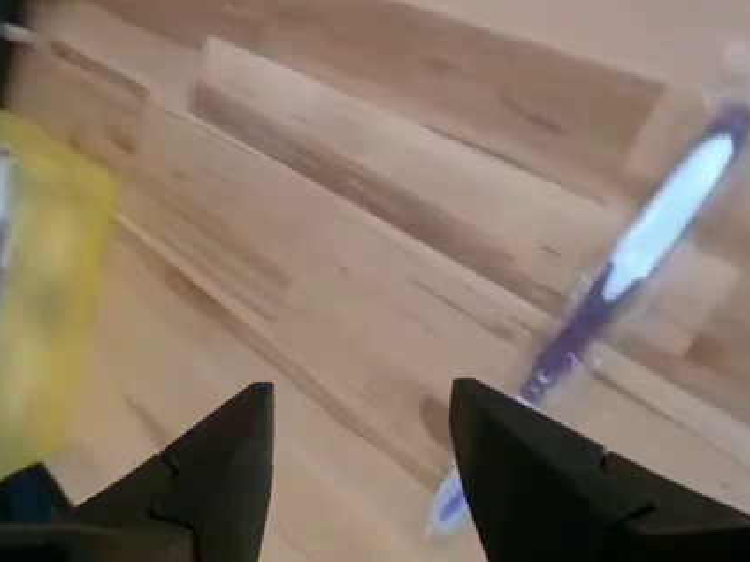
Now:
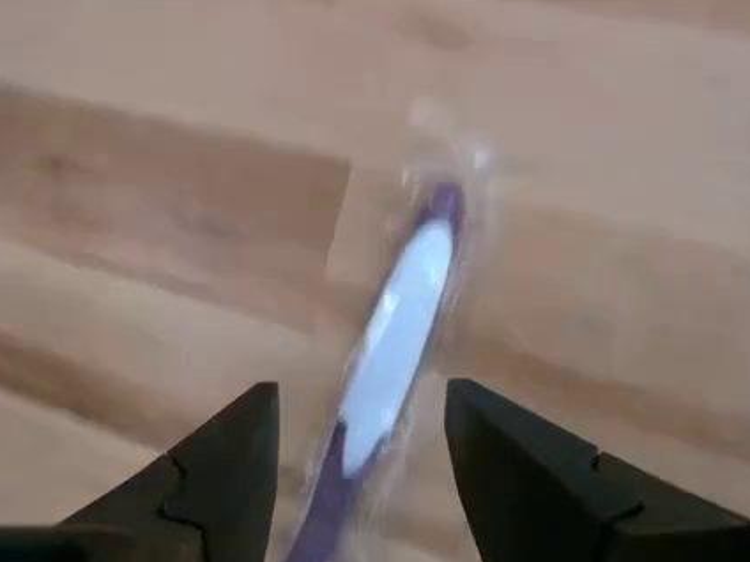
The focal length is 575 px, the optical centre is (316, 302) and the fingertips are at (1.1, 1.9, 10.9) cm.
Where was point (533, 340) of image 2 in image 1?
out of view
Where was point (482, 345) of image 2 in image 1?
[736, 231]
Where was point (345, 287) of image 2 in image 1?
[636, 175]
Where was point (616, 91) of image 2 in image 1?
out of view
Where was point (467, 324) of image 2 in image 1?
[729, 213]
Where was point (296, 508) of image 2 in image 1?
[558, 319]
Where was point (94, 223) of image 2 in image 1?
[458, 109]
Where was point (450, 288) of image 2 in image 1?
[721, 186]
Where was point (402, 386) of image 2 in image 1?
[661, 249]
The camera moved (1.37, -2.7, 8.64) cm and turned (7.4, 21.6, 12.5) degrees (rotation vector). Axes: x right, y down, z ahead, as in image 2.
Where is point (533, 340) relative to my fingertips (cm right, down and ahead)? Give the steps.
Match in image 1: out of view, so can't triangulate
Depth by eye ≈ 12.9 cm
Right of the camera = (x - centre x) · depth / focal length = (533 - 316) · 12.9 / 575 = 4.9 cm
Down from the camera = (y - centre y) · depth / focal length = (340 - 302) · 12.9 / 575 = 0.9 cm
Offset = (right, down, depth) - fingertips = (4.9, 0.9, 12.9) - (1.1, 1.9, 10.9) = (3.8, -1.0, 2.0) cm
If I closed now, would that point be between the fingertips? no
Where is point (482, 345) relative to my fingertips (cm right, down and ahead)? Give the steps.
Match in image 1: (736, 231)
Lens distortion: small
Corrected for the turn = (736, 231) rotated by (-7.4, -21.6, -12.5) degrees = (451, 259)
Parallax in y = 259 - 345 = -86 px
Pixels from centre = 259 - 302 = -43 px
Depth = (focal length · move down - pixels from centre · move ahead) / parallax = (575 · (-2.7) - (-43) · 8.64) / (-86) = (-1552.5 - (-371.52)) / (-86) = -1180.98 / (-86) = 13.7 cm
Right of the camera = (x - centre x) · depth / focal length = (482 - 316) · 13.7 / 575 = 4.0 cm
Down from the camera = (y - centre y) · depth / focal length = (345 - 302) · 13.7 / 575 = 1.0 cm
Offset = (right, down, depth) - fingertips = (4.0, 1.0, 13.7) - (1.1, 1.9, 10.9) = (2.9, -0.9, 2.8) cm
If I closed now, would that point be between the fingertips? no
